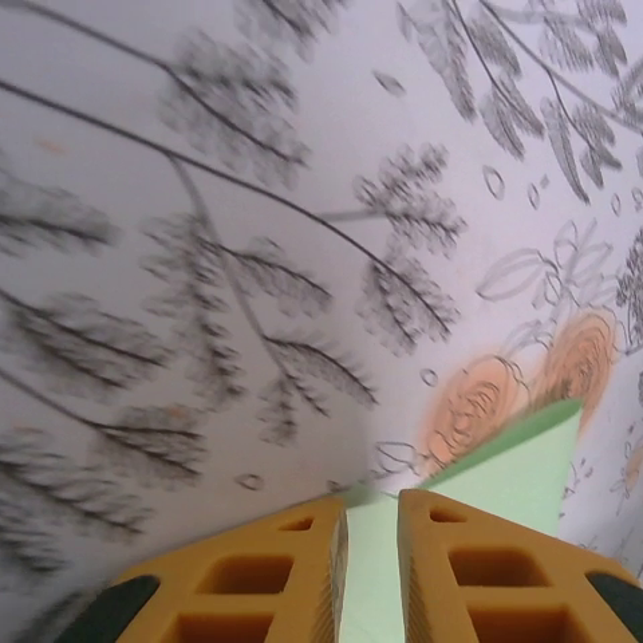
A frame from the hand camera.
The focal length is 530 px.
- Lateral shift needed to align the end effector with the paper located at (512, 478)? Give it in centimetres. Tell me briefly.
- Laterally, the paper located at (512, 478) lies away from the gripper tips by 3.6 centimetres right.
- Question for the scene: gripper goes 1.9 centimetres ahead in its facing direction — is the paper located at (512, 478) still beyond it? Answer yes or no.
- Yes.
